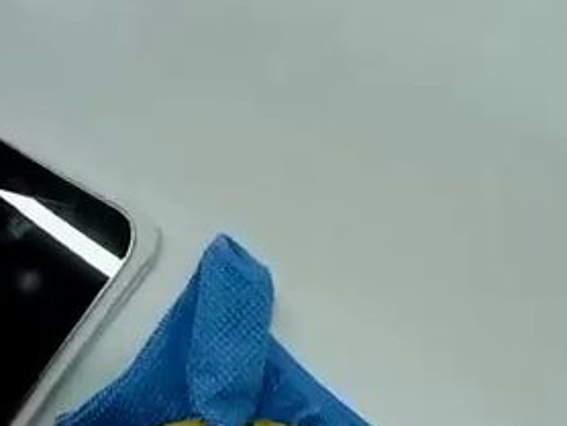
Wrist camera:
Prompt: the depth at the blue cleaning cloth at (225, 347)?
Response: 10.4 cm

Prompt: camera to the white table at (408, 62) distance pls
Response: 21.3 cm

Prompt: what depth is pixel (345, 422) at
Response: 11.0 cm

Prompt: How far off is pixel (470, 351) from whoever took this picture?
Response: 13.3 cm

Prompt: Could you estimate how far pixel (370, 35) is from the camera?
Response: 22.5 cm

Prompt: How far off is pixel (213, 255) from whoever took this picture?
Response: 11.8 cm

